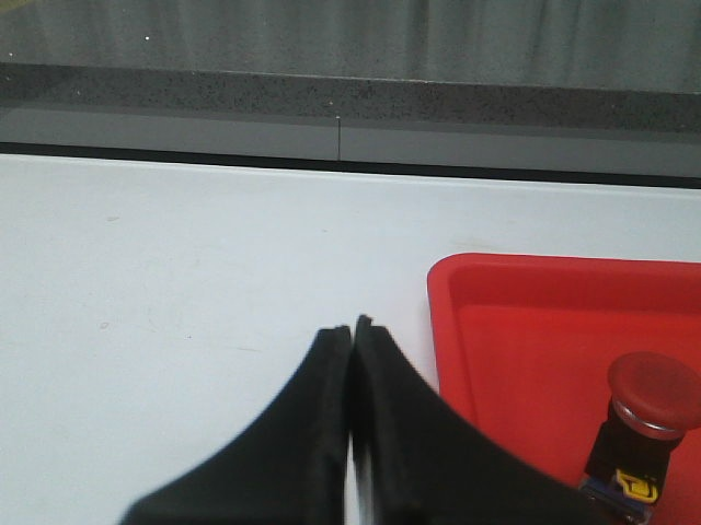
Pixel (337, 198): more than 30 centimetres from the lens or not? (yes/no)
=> yes
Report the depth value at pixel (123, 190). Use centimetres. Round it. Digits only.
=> 50
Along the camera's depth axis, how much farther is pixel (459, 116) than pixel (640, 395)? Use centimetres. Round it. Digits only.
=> 30
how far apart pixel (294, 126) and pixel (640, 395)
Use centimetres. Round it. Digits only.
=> 40
